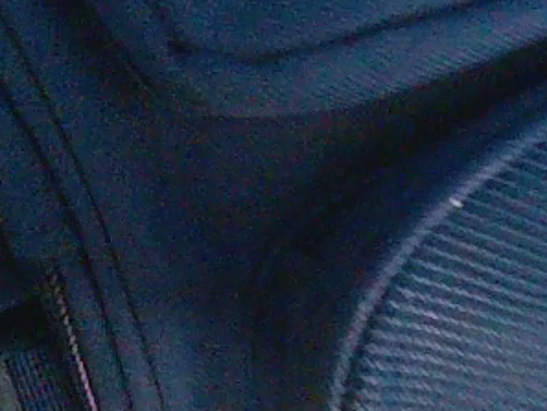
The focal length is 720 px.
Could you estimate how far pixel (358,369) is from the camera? 97 millimetres
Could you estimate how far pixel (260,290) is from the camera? 117 millimetres
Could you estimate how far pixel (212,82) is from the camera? 98 millimetres
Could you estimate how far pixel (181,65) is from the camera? 96 millimetres
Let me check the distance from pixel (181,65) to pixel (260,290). 40 millimetres
